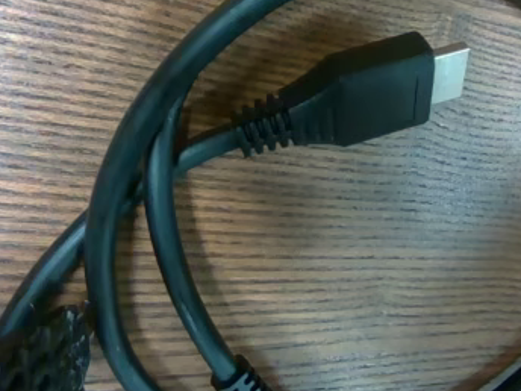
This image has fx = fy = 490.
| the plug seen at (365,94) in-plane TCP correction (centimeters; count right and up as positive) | +0.8, +4.2 |
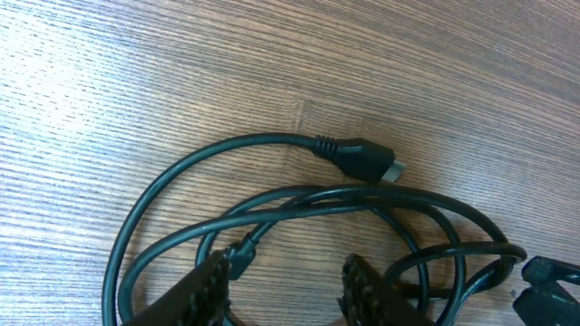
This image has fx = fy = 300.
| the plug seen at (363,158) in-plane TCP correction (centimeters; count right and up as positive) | +3.9, +0.7 |
